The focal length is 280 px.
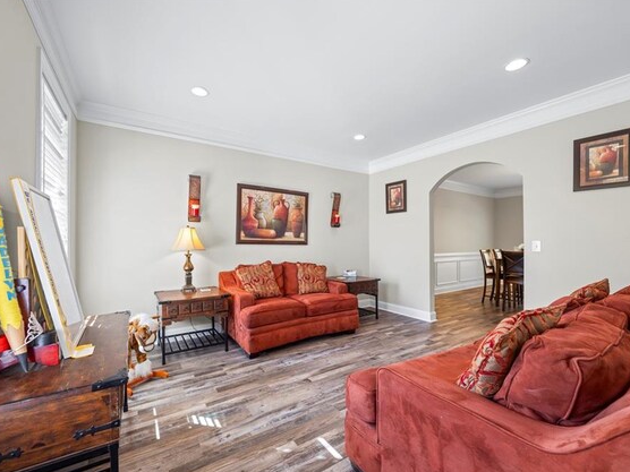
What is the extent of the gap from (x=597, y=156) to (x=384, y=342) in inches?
113

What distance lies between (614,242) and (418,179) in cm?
229

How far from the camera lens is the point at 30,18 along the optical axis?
1.61 metres

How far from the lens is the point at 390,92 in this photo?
2799mm

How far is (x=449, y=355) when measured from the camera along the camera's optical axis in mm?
1622

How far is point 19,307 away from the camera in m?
1.06

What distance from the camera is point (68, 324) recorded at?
1430 mm

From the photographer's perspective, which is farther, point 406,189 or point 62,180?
point 406,189

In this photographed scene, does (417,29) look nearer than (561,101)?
Yes

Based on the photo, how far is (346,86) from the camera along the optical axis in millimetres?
2685

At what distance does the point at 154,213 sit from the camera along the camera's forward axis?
3.31 meters

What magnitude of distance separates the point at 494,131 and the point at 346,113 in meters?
1.88

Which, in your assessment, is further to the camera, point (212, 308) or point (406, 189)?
point (406, 189)

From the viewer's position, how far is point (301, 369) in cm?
267

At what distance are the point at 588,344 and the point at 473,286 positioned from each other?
7.28 metres

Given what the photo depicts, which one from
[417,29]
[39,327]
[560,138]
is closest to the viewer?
[39,327]

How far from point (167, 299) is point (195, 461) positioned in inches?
63.5

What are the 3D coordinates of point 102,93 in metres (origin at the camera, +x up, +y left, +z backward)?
(1.40, 2.09, -2.78)

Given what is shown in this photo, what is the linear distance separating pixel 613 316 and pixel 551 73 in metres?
2.31

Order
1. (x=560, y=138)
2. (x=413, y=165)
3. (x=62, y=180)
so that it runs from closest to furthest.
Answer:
(x=62, y=180)
(x=560, y=138)
(x=413, y=165)

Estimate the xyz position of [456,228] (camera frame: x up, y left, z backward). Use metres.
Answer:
(0.20, -3.50, -7.05)

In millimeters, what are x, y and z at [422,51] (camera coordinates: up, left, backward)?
(1429, -828, -2193)

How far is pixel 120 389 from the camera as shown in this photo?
1086mm
